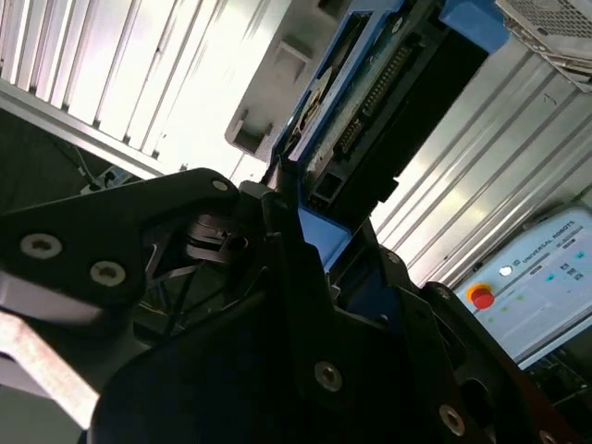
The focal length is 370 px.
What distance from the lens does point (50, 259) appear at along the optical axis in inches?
2.50

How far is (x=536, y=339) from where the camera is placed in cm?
59.2

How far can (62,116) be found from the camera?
45.7cm

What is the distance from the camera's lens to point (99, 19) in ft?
1.326

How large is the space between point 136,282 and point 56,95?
0.489m

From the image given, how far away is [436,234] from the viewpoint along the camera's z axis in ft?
1.757

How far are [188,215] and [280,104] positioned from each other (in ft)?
1.200

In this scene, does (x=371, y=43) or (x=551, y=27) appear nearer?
(x=371, y=43)

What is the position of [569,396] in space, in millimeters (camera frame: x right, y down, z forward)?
(1368, 876, 1805)

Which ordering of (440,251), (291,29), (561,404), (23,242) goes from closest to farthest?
(23,242) → (291,29) → (440,251) → (561,404)

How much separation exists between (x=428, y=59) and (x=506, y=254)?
0.483m

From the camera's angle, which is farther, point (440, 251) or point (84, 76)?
point (440, 251)

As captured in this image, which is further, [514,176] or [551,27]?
[514,176]

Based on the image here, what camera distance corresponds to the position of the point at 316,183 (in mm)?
127

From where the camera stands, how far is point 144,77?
0.434 metres

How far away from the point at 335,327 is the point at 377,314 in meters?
0.033

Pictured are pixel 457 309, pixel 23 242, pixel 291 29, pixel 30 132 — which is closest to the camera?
pixel 23 242

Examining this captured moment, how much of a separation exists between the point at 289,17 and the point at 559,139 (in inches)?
14.41

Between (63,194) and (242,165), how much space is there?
1285 millimetres

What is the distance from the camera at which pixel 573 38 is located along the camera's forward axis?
0.979ft

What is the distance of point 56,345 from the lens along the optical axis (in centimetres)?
6.1

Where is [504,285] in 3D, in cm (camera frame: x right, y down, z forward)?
(30.6, 9.5, 52.9)

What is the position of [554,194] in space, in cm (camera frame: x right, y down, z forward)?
(35.7, -3.5, 49.7)
